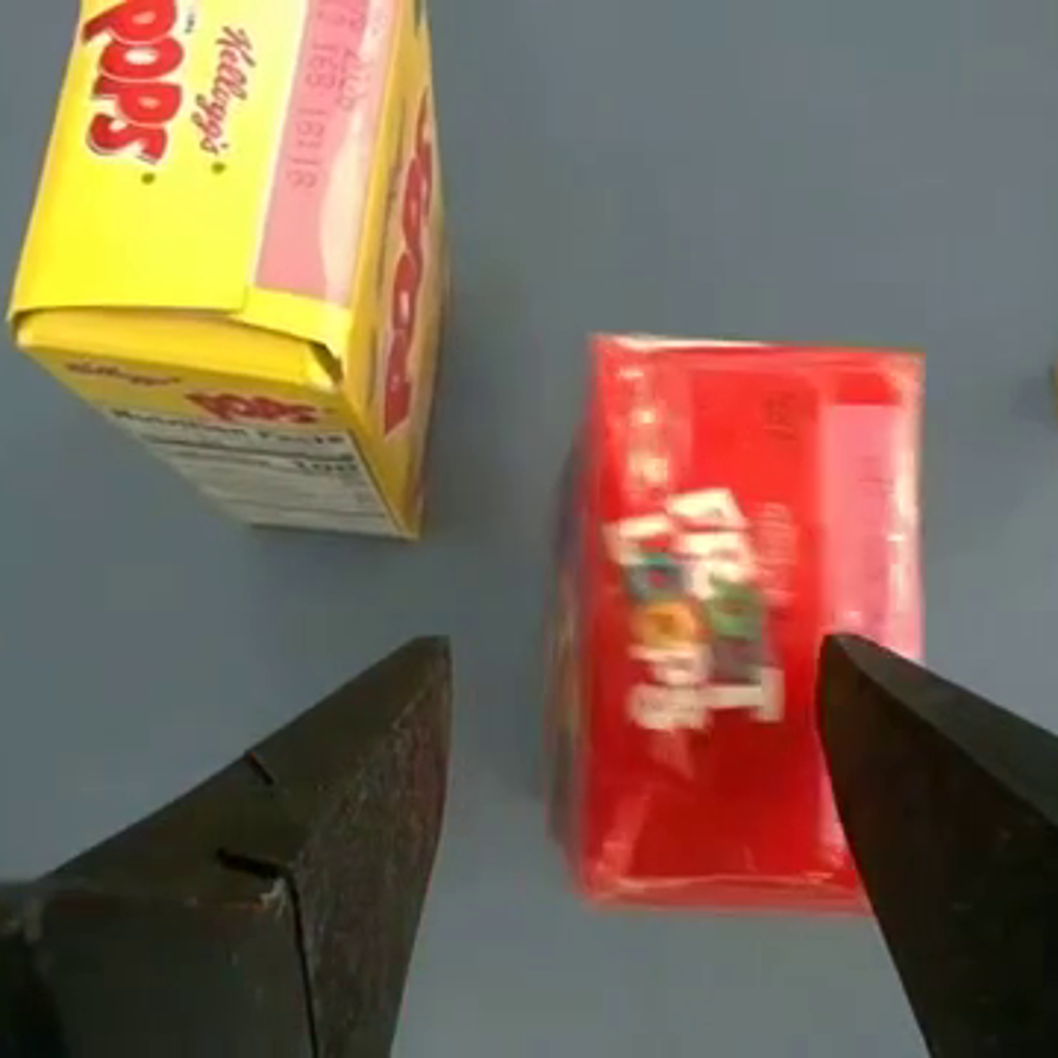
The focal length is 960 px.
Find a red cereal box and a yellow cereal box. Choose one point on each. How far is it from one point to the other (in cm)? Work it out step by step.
Red cereal box: pixel (739, 542), depth ≈ 11.2 cm
Yellow cereal box: pixel (230, 268), depth ≈ 11.1 cm
Difference across the image ≈ 6.7 cm
Depth difference = 11.2 - 11.1 = 0.1 cm
Straight-line distance = √(difference across the image² + depth difference²) = √(6.7² + 0.1²) = 6.7 cm
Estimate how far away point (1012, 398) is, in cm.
25.0
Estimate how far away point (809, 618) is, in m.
0.111
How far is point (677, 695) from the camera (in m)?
0.108
